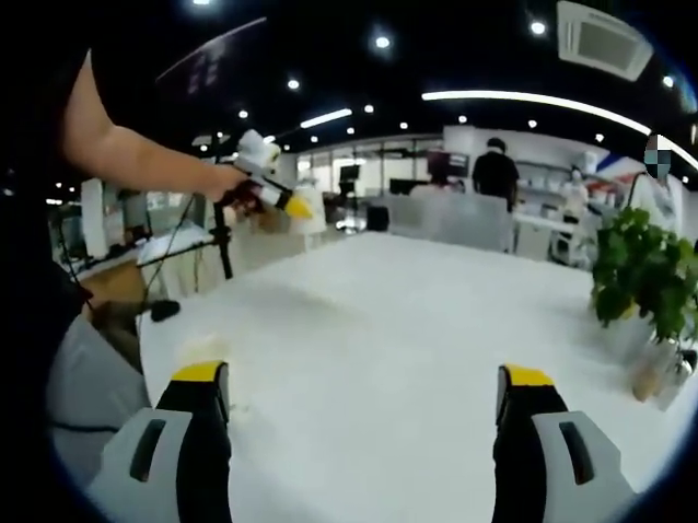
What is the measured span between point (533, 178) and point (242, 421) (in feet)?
17.199

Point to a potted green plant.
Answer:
[644,272]

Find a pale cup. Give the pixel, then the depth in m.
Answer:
[306, 202], 0.393 m

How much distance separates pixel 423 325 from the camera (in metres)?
0.440

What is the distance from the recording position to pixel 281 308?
529mm

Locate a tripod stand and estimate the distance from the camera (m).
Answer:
(223,245), 0.781 m

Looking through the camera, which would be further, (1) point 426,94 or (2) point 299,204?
(1) point 426,94

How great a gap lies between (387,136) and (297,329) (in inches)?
234.35

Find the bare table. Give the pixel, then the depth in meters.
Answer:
(371,316), 0.483 meters

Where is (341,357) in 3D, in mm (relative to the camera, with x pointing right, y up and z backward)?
(-13, -160, -364)

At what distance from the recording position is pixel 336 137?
544.7cm

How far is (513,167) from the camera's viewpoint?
174.1cm

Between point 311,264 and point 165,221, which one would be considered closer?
point 311,264

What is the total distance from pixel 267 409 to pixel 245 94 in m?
4.388

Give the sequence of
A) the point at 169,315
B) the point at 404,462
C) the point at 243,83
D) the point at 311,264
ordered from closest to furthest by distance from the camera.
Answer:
1. the point at 404,462
2. the point at 169,315
3. the point at 311,264
4. the point at 243,83

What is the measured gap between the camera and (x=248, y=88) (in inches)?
107.10

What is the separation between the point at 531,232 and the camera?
1984mm

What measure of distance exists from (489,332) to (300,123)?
5.580 m

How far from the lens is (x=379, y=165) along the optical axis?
556.5cm

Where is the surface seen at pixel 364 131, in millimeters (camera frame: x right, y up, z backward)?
(374, 3358, -5325)

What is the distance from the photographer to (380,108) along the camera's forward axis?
4075 mm
